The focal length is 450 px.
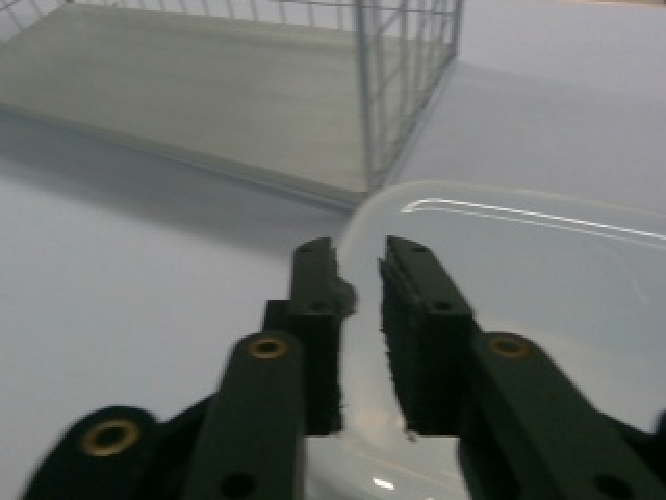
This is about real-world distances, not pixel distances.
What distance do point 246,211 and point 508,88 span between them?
0.619 ft

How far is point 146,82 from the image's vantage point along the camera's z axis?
32.7cm

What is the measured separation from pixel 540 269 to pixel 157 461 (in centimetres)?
19.3

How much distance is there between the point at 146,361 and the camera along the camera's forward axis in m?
0.21

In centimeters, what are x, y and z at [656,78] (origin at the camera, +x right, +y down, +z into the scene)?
(20.2, -10.8, 28.7)

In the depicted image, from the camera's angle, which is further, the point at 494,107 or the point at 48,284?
the point at 494,107

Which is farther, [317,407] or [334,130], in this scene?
[334,130]

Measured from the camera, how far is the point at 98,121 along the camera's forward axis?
30.5 centimetres

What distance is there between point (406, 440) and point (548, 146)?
0.18 meters

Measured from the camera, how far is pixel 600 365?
0.616 ft

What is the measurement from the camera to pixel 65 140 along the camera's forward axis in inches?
12.68

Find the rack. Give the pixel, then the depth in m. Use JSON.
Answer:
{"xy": [192, 94], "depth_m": 0.310}

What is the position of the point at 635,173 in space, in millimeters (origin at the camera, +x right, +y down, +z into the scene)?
(160, -40, 242)

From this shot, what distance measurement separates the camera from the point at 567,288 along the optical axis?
20.4 cm

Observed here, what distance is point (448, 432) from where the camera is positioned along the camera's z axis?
0.258 feet

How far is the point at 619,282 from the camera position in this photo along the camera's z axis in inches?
7.91

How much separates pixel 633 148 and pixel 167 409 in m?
0.28

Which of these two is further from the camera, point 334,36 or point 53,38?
point 53,38
